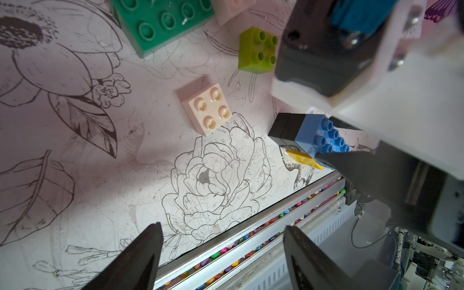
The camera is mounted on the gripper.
the square off-white brick at (206, 107) left or right of hand: left
gap fingertips the long dark green plastic brick at (153, 21) (mm): 132
the square lime brick at (258, 41) lateral position vs fingertips (mm; use signs: + is right): 31
gripper-frame vertical shift to the square off-white brick at (206, 107) (mm; count up as positive): 52
jaw tips to the square off-white brick at (206, 107) forward along the gripper's pointing direction (mm): 68
end effector advance needed to reach the square lime brick at (258, 41) (mm): 109
the square lime brick at (258, 41) height off gripper centerline, wrist view (mm; positive means up): 98
